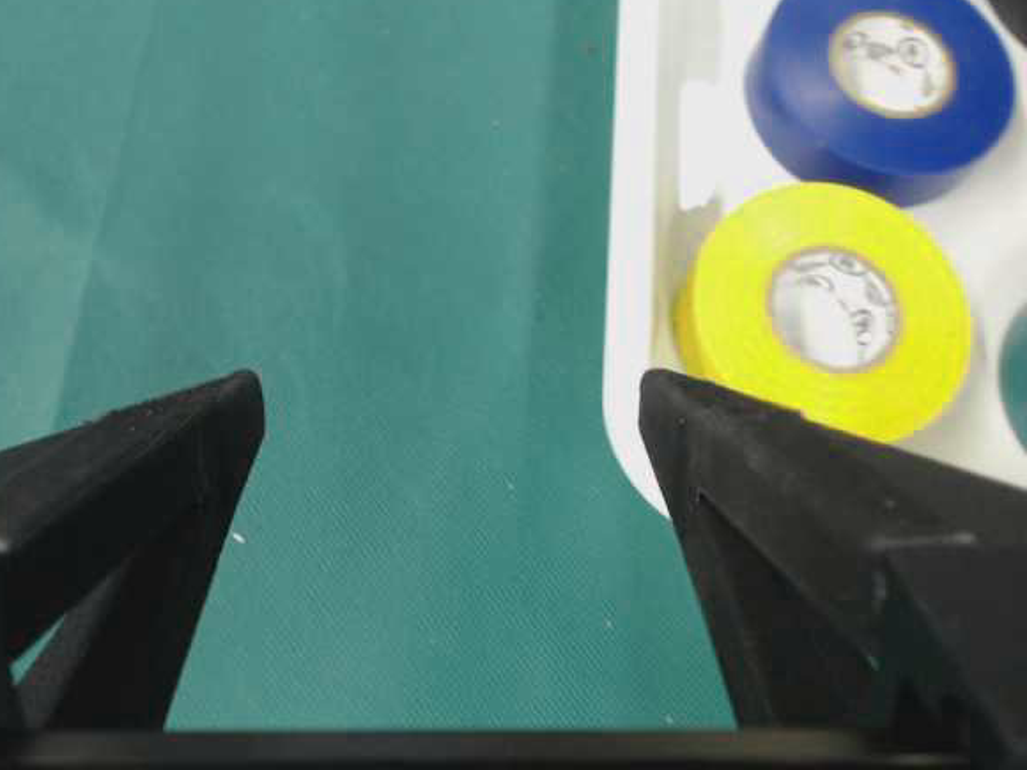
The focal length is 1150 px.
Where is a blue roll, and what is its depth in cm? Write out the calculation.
Pixel: (879, 78)
Opposite edges: (758, 49), (1010, 114)
Apparent size = sqrt((1010 - 758)^2 + (114 - 49)^2) = 260 px
True size: about 7.3 cm
Distance from the camera = focal length * true size / apparent size = 1150 * 7.3 / 260 = 32.3 cm
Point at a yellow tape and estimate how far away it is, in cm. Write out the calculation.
Pixel: (827, 252)
Opposite edges: (699, 253), (969, 355)
Apparent size = sqrt((969 - 699)^2 + (355 - 253)^2) = 289 px
True size: about 7.4 cm
Distance from the camera = focal length * true size / apparent size = 1150 * 7.4 / 289 = 29.4 cm
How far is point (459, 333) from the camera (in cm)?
30.6
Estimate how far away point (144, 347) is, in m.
0.295
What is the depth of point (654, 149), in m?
0.283
